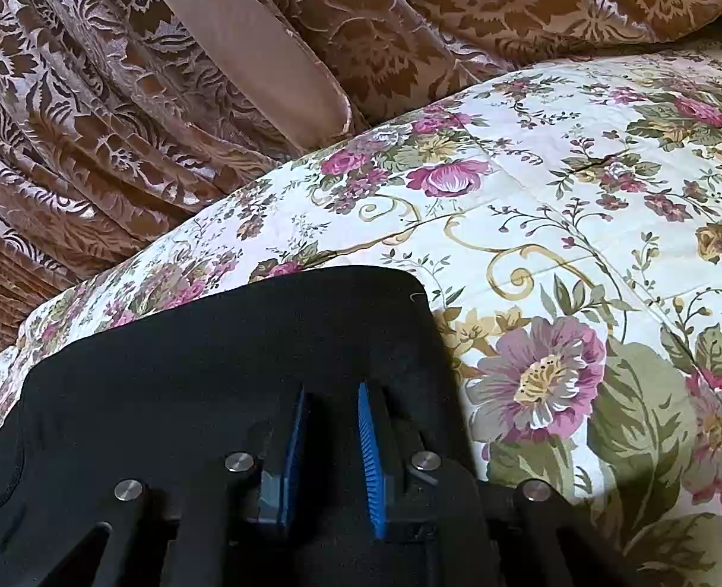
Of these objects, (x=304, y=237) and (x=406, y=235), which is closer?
(x=406, y=235)

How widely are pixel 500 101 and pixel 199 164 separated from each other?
0.407 metres

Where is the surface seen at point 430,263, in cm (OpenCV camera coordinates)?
(3.8, -1.6, 19.9)

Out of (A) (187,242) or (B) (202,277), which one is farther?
(A) (187,242)

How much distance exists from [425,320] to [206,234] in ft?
1.062

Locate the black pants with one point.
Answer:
(224, 355)

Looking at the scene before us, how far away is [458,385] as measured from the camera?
13.7cm

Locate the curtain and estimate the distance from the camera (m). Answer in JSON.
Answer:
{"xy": [75, 58], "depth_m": 0.325}

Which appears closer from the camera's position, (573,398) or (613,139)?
(573,398)

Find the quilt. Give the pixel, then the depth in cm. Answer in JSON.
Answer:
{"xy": [580, 212], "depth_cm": 17.7}

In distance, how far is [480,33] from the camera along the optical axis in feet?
1.296

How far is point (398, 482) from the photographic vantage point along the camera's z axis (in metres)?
0.072

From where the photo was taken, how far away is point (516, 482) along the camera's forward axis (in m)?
0.096

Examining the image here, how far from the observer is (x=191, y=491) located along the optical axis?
0.206 ft

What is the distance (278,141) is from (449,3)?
0.315 m

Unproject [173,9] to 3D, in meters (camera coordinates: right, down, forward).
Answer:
(-0.210, -0.333, 0.286)

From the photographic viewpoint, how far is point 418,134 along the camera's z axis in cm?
33.8

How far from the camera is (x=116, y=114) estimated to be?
1.297 feet

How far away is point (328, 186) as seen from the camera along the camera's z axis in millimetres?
338

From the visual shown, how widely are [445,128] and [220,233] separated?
26.1 cm
